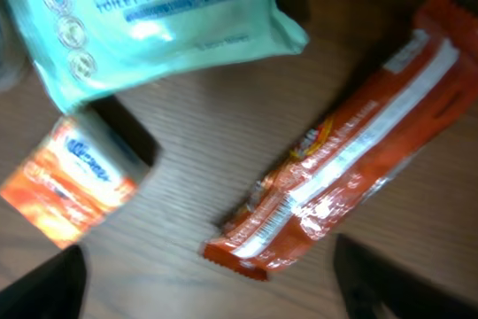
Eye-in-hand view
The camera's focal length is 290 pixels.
After turning this image a quarter turn counterclockwise, is the orange snack bar @ (415, 96) above or below the pale green wipes pack @ (107, 44)?
Answer: Above
Seen through the back of a slide of this image, which side holds the pale green wipes pack @ (107, 44), left or right?
Answer: Right
If an object at the centre and the orange snack bar @ (415, 96) were listed from left to right, would the orange snack bar @ (415, 96) be listed before or after the centre object?
Answer: After
